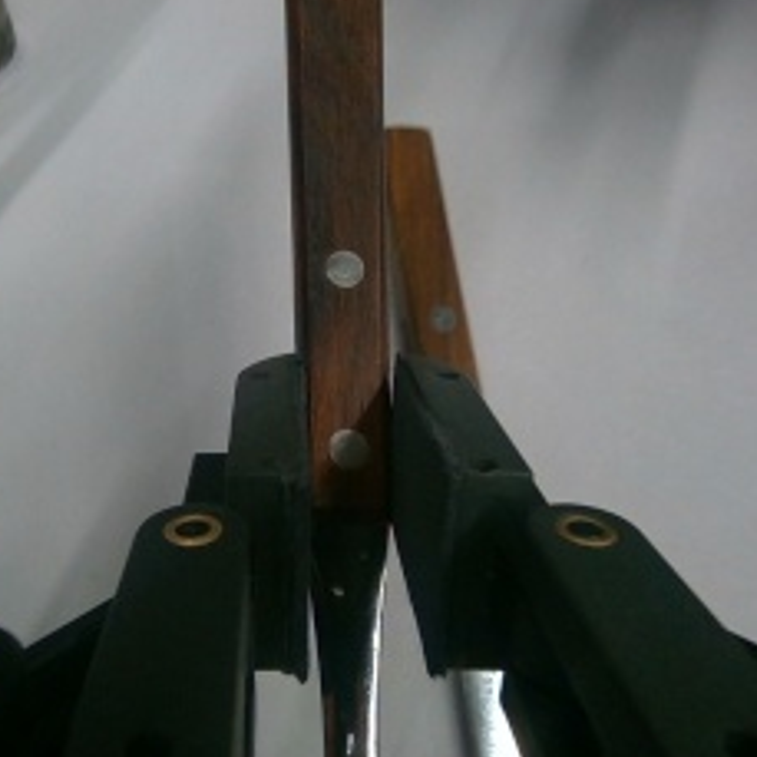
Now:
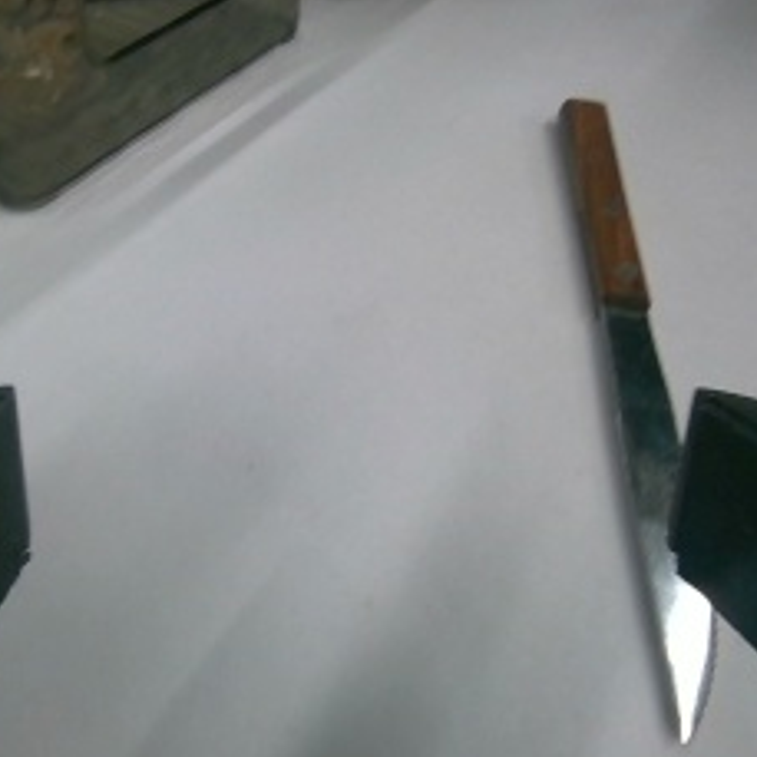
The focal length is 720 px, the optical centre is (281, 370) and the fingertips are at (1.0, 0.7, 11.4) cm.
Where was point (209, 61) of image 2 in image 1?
out of view
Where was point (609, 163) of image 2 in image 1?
[439, 238]
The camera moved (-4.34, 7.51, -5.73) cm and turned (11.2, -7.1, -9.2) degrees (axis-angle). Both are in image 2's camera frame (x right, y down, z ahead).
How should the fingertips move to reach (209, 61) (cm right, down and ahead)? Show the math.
Same point in image 1: out of view, so can't triangulate
Estimated depth ≈ 24.9 cm
Right of the camera = (x - centre x) · depth / focal length = (209 - 281) · 24.9 / 720 = -2.5 cm
Down from the camera = (y - centre y) · depth / focal length = (61 - 370) · 24.9 / 720 = -10.7 cm
Offset = (right, down, depth) - fingertips = (-2.5, -10.7, 24.9) - (1.0, 0.7, 11.4) = (-3.5, -11.4, 13.5) cm
Would the fingertips close on that exact spot? no
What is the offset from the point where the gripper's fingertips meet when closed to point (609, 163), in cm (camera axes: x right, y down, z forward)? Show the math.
Same point in image 1: (439, 238)
Lens distortion: small
Without the rotation = (439, 238) rotated by (-11.2, 7.1, 9.2) degrees = (541, 412)
Parallax in y = 412 - 163 = 249 px
Pixels from centre = 412 - 370 = 42 px
Depth = (focal length · move down - pixels from centre · move ahead) / parallax = (720 · 7.51 - 42 · (-5.73)) / 249 = (5407.2 - (-240.66)) / 249 = 5647.86 / 249 = 22.7 cm
Right of the camera = (x - centre x) · depth / focal length = (609 - 281) · 22.7 / 720 = 10.3 cm
Down from the camera = (y - centre y) · depth / focal length = (163 - 370) · 22.7 / 720 = -6.5 cm
Offset = (right, down, depth) - fingertips = (10.3, -6.5, 22.7) - (1.0, 0.7, 11.4) = (9.3, -7.2, 11.3) cm
Would the fingertips close on that exact spot? no
